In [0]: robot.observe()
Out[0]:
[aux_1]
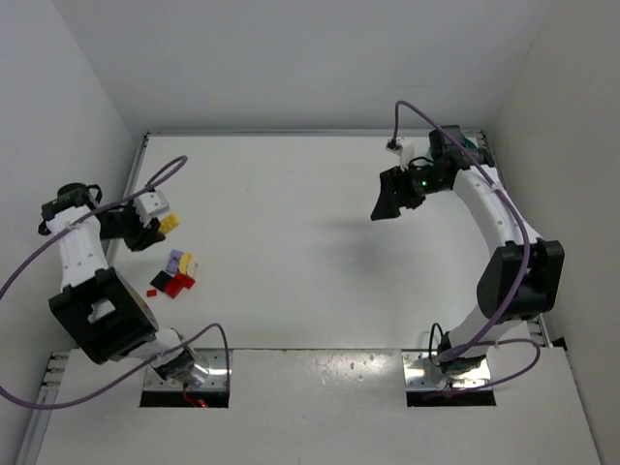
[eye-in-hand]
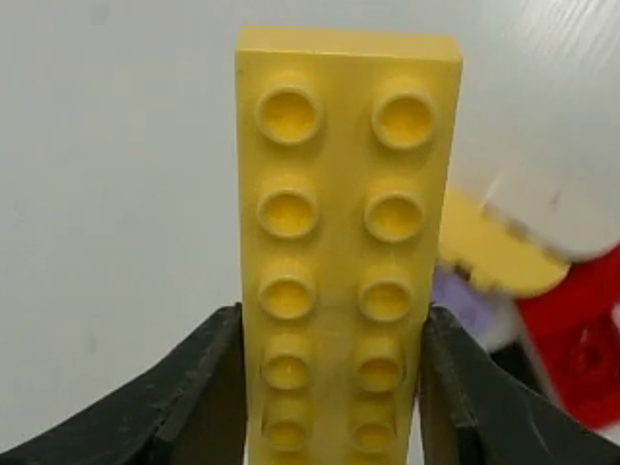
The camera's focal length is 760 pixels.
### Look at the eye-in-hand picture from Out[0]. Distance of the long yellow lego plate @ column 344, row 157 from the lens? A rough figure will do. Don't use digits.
Eleven centimetres.

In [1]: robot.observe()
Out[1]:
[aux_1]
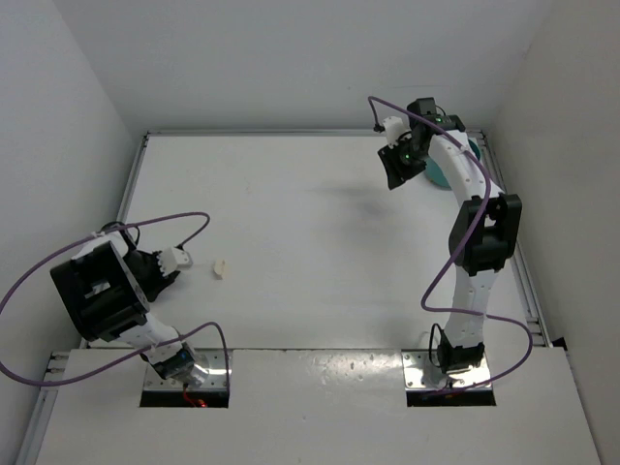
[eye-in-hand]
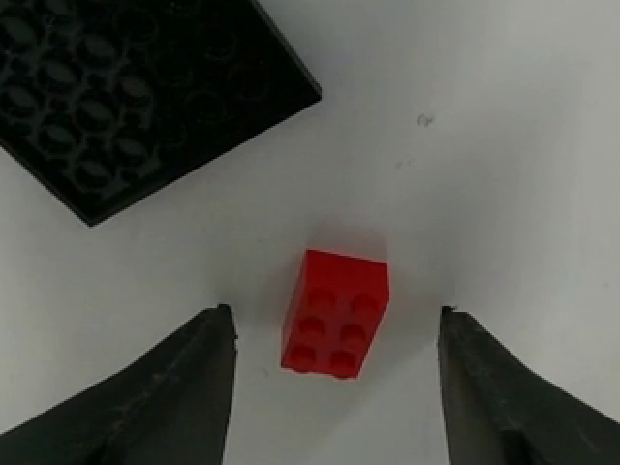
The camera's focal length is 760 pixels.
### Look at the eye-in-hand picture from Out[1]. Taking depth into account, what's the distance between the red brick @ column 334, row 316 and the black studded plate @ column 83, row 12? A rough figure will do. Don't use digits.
Seven centimetres.

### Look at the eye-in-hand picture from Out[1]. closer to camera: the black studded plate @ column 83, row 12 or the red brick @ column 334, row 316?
The black studded plate.

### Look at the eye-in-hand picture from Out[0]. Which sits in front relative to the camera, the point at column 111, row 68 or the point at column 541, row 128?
The point at column 541, row 128.

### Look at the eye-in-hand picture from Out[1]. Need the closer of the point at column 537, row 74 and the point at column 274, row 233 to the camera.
The point at column 537, row 74.

